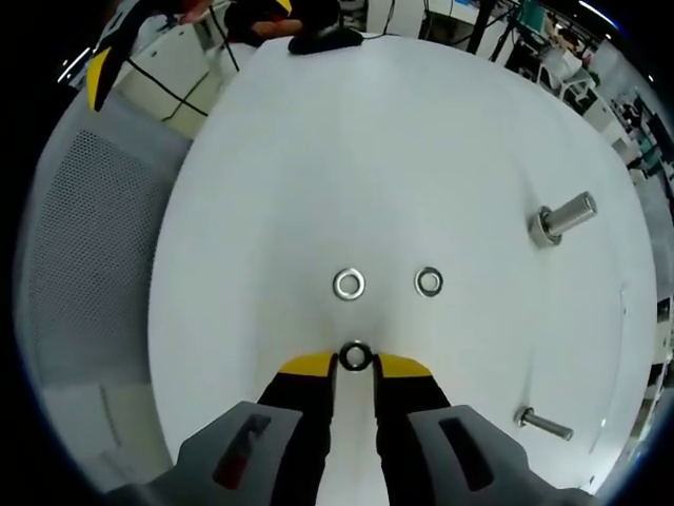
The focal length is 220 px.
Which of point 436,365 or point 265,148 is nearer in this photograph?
point 436,365

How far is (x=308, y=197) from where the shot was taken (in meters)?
0.144

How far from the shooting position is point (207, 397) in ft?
0.357

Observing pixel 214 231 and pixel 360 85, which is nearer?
pixel 214 231

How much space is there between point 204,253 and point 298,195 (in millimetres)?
78

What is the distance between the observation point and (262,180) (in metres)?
0.148

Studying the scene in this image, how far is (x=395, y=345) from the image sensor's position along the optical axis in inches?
4.73

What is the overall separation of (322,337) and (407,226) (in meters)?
0.086

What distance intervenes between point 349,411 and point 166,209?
0.208 m

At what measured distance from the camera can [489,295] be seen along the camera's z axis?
0.127 metres

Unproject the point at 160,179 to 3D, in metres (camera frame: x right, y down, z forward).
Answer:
(-0.178, -0.076, 0.151)

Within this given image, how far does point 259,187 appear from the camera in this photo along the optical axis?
0.147 metres

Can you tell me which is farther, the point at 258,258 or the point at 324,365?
the point at 258,258

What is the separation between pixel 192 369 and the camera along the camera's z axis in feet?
0.373

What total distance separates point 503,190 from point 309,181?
0.523 ft

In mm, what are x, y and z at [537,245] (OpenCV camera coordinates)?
(161, -11, 135)

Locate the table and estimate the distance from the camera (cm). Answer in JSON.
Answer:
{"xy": [317, 159], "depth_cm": 15.2}

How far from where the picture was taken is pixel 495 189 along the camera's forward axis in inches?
5.83

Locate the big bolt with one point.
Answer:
(565,215)
